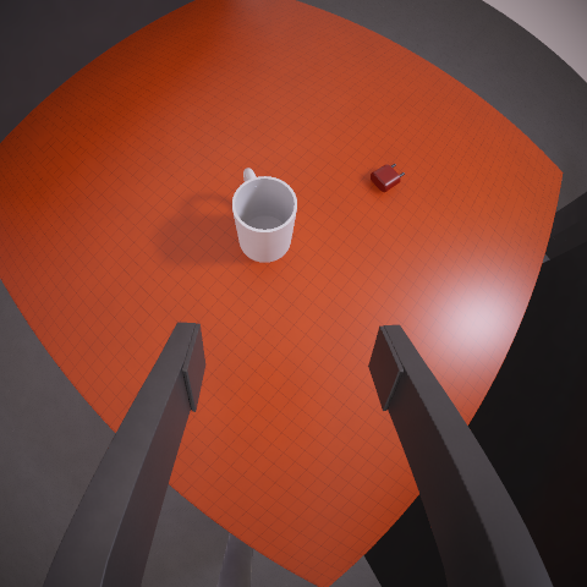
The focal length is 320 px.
### how far in front of the tool tip is the mug, along the approach
Answer in centimeters. Answer in JSON.
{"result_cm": 31}

### Please find the distance between the plug and the gripper's fingertips. Answer in centimeters. Answer in JSON.
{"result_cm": 38}

### Which way is point x=153, y=303 from the fingertips, left or right, and how far (centimeters)? Answer in JSON. Use signs: + is right.
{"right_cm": -15}

### how far is point x=316, y=280 in front of gripper along the direction its pointing
Answer in centimeters. Answer in JSON.
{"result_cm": 26}

### Which way is point x=366, y=251 from the fingertips, left or right, and how far (centimeters)? Answer in JSON. Positive means right.
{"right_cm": 12}

### Advance the TCP 10 cm along its approach direction: would it remain short of point x=153, y=303? Answer in JSON.
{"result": true}

### What is the forward (approach-axis) distance from the jaw tips to point x=366, y=251 (centimeters)? Answer in JSON.
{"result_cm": 29}

